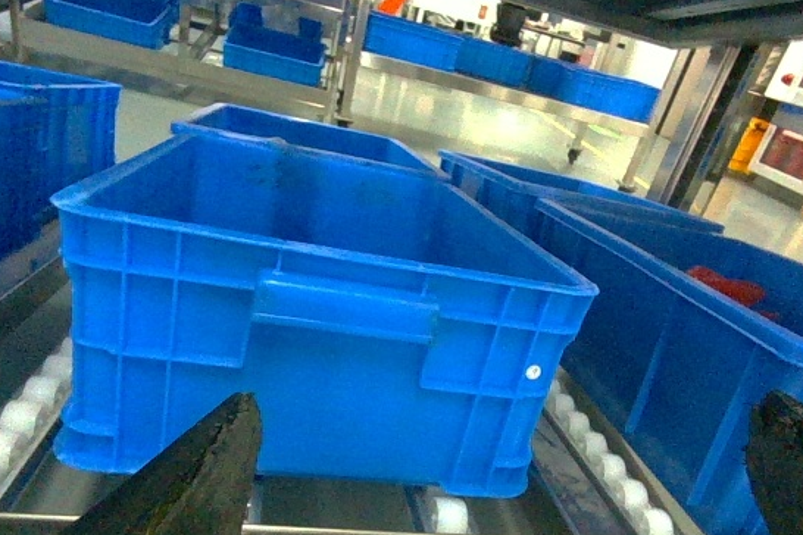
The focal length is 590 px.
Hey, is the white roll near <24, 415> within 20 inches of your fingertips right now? Yes.
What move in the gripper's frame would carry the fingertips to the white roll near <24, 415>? Left 11.1 inches, then down 7.5 inches, then forward 9.1 inches.
